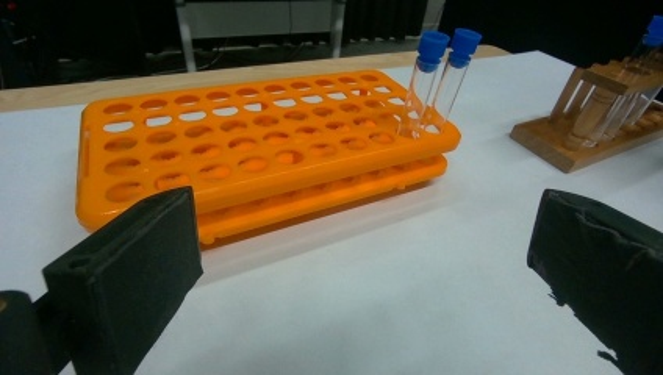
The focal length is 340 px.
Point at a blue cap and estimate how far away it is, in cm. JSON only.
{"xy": [466, 39], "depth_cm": 20.2}
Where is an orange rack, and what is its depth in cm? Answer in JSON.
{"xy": [283, 147], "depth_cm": 21.4}
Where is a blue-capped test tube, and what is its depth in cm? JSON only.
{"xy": [433, 42], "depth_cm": 19.3}
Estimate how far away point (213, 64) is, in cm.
186.5
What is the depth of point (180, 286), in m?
0.08
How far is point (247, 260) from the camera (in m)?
0.21
